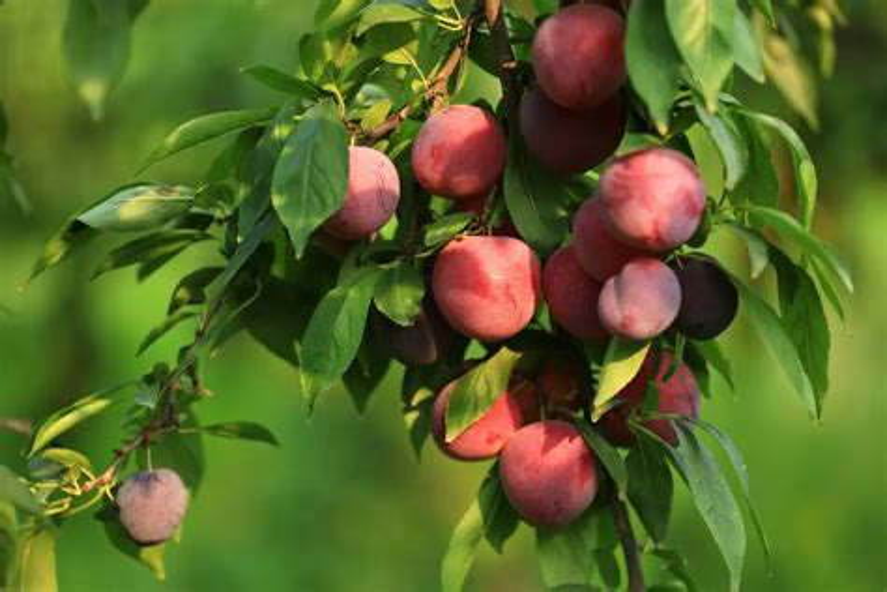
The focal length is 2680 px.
> Does the shaded leaf seen at (311, 173) fit in 6 centimeters of space side to side?
Yep.
> Looking at this picture, how long is the shaded leaf seen at (311, 173)?
6.9 centimeters.
> Let's figure out how wide the plum fruit seen at (652, 199) is.
4.6 centimeters.
> How distant is the shaded leaf seen at (311, 173) from the plum fruit seen at (652, 199)?
15.4 centimeters.
